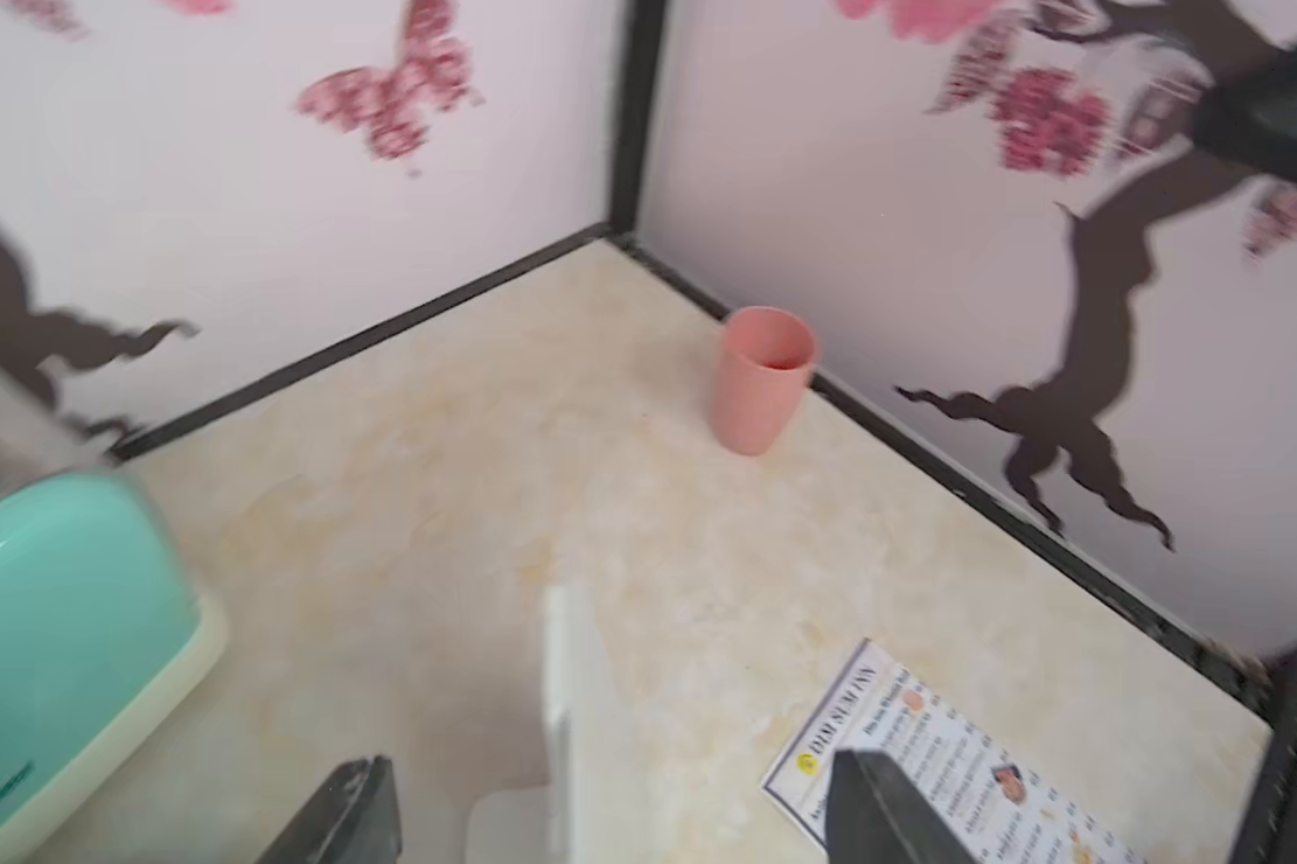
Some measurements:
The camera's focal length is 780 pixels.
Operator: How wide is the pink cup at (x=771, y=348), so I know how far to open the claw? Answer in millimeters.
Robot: 70 millimeters.
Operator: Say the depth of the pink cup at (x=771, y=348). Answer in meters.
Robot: 0.670 meters.
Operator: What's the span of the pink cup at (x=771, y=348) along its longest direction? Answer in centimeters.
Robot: 11.9 centimeters.
